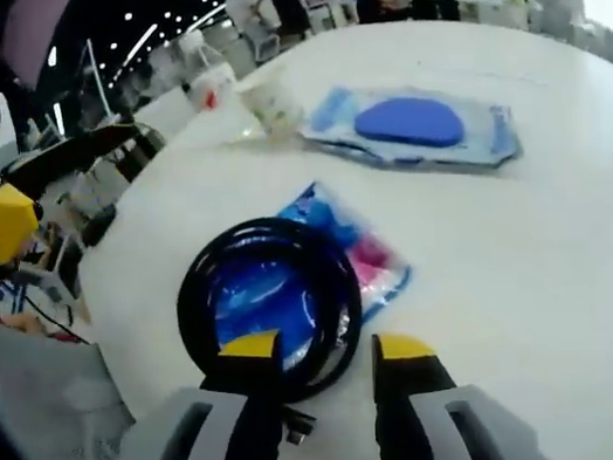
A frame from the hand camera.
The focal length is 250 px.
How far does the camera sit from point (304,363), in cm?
11.4 centimeters
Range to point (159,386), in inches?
5.7 inches
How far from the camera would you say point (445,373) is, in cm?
6.7 centimeters
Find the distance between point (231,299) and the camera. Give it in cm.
14.4 centimeters
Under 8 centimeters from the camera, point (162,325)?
nope
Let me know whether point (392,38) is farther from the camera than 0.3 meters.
yep
